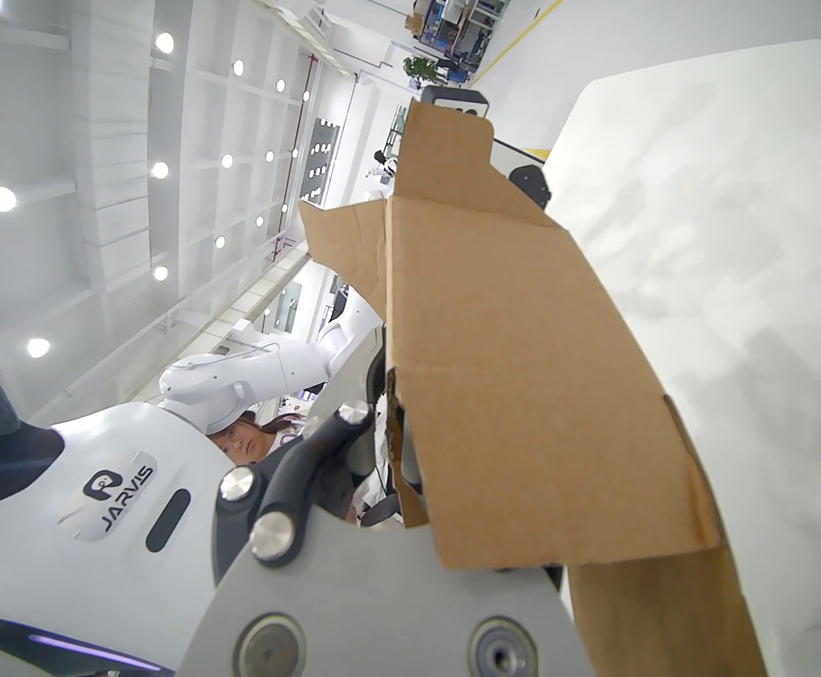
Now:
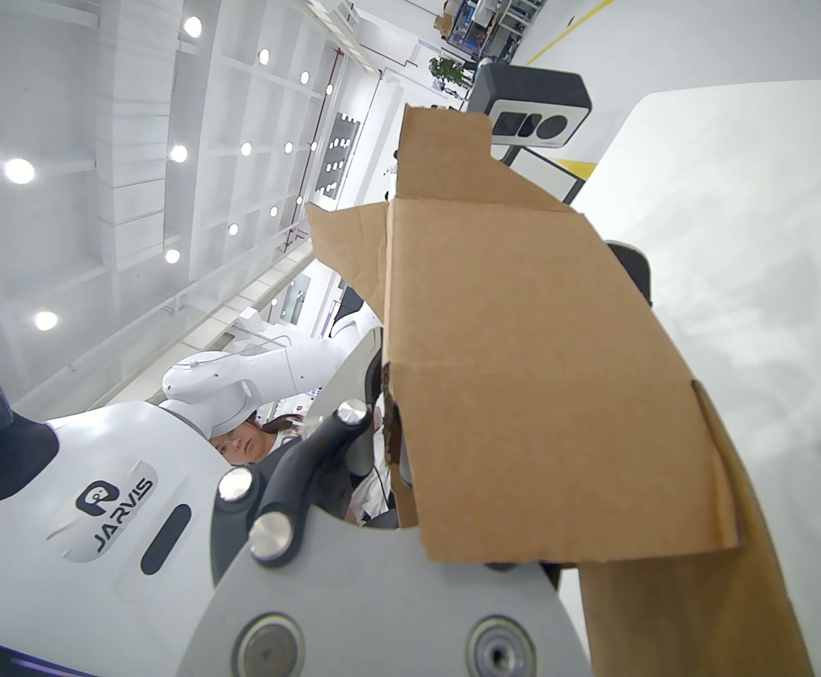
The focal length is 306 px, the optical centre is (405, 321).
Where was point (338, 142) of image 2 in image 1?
[319, 148]
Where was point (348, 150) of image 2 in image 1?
[330, 155]
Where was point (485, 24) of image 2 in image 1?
[455, 21]
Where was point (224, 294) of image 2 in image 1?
[215, 308]
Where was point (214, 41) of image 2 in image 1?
[187, 56]
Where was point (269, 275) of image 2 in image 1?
[259, 285]
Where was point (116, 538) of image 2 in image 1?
[122, 519]
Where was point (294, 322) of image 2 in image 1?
[288, 330]
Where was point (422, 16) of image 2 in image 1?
[392, 17]
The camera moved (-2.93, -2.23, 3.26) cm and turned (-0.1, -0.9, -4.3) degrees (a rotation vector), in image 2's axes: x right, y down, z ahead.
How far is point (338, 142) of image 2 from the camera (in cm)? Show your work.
In image 1: (319, 148)
Lens distortion: small
With the camera's turn undone = (319, 148) rotated by (0.1, 0.9, 4.3) degrees = (337, 142)
Disparity in x = 337 - 338 = -1 px, too small to triangulate
Estimated depth ~ 636.5 cm
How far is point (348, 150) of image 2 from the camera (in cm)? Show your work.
In image 1: (330, 155)
Lens distortion: small
With the camera's turn undone = (330, 155) rotated by (0.1, 0.9, 4.3) degrees = (348, 150)
Disparity in x = 348 - 348 = 0 px, too small to triangulate
Estimated depth ~ 637.6 cm
